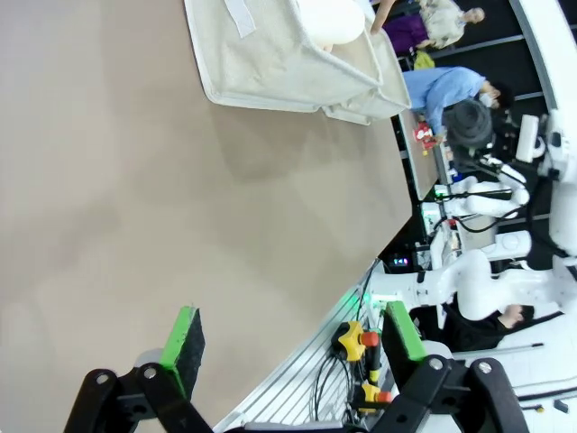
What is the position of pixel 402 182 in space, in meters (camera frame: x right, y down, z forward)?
(0.383, -0.130, 1.048)

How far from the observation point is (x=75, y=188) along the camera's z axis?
0.208m

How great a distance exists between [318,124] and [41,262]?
0.494 metres

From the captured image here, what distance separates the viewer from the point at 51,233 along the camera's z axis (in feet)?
0.617

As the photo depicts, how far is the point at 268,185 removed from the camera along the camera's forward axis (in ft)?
1.361

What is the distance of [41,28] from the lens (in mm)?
179

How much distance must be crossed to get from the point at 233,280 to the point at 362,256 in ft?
1.215

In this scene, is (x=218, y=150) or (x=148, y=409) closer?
(x=148, y=409)

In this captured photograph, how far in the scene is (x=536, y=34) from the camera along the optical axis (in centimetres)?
273.0

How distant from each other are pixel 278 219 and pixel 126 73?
25.3cm

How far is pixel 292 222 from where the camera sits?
17.71 inches

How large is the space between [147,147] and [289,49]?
0.538ft

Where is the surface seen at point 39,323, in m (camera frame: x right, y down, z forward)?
(-0.168, 0.069, 0.168)

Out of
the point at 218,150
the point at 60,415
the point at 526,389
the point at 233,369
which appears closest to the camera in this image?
the point at 60,415

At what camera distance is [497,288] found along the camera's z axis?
29.56 inches

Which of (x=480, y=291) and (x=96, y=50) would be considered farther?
(x=480, y=291)

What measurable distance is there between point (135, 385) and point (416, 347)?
96mm

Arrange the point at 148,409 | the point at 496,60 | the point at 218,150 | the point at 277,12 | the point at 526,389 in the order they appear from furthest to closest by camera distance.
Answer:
1. the point at 496,60
2. the point at 526,389
3. the point at 218,150
4. the point at 277,12
5. the point at 148,409

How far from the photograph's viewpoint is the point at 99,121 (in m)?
0.230

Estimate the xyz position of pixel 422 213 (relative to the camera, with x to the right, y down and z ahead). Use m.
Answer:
(0.830, -0.050, 1.911)

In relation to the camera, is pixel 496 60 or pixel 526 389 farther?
pixel 496 60

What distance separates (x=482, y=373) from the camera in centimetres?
8.4

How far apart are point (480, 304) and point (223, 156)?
2.580 ft
